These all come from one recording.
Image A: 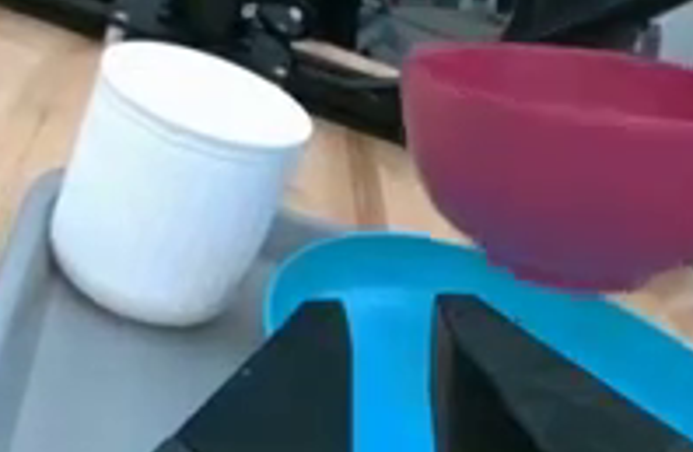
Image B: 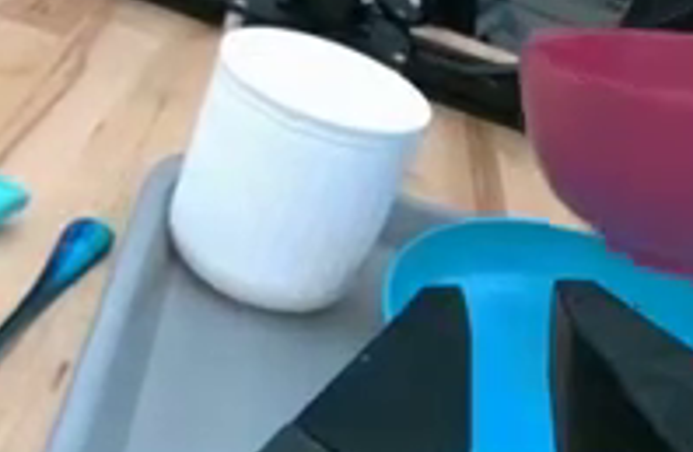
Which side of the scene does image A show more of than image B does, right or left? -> Right.
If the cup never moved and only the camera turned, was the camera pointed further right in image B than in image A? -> No.
